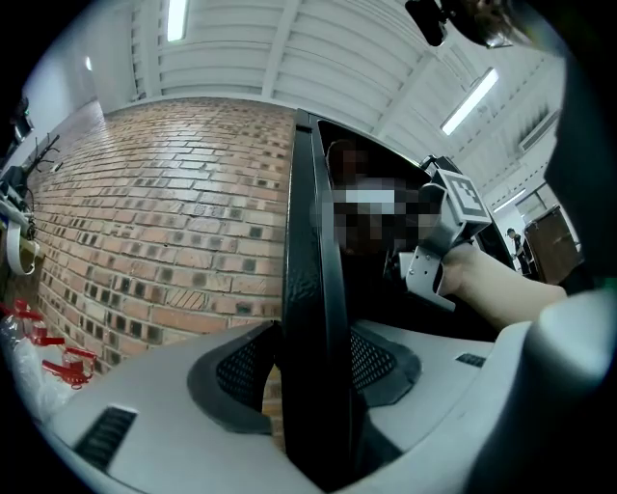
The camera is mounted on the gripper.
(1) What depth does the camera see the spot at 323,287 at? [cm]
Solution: That's 8.9 centimetres.
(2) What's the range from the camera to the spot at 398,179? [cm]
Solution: That's 28.9 centimetres.
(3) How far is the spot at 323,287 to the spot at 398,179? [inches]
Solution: The distance is about 13.1 inches.
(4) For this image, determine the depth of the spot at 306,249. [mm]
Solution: Its depth is about 96 millimetres.
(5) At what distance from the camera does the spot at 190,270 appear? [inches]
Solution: I'd estimate 14.0 inches.
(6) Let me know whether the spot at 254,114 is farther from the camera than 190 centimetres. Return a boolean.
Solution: false
